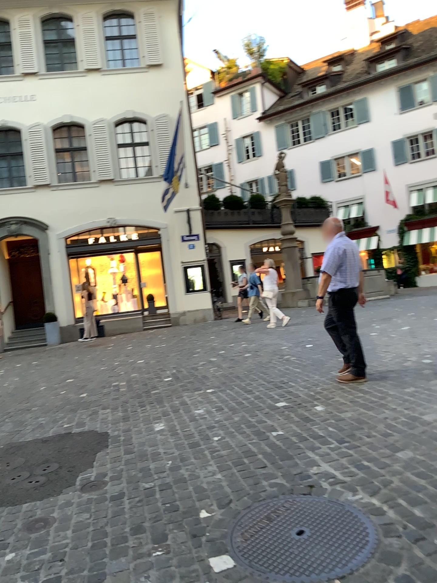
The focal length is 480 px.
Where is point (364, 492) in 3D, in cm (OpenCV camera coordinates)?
(80, 113, 264)

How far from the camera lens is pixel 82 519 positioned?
2.70 metres

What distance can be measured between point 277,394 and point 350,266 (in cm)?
142

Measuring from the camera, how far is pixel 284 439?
351 cm

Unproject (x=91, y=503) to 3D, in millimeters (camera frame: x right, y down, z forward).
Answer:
(-753, 1299, 2875)

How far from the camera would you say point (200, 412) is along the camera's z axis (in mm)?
4402

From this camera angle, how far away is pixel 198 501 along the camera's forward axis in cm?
273

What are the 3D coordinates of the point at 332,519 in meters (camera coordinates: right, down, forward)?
(0.58, 1.18, 2.43)

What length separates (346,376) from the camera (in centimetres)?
473

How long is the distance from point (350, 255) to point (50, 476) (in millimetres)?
3215

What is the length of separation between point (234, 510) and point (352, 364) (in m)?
2.46

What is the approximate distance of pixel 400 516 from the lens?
2.37 m

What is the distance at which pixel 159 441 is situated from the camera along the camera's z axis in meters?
3.74

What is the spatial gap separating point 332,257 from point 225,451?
7.13ft

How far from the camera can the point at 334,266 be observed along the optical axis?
4660mm

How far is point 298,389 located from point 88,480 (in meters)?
2.28

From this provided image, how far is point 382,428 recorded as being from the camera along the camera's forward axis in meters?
3.48
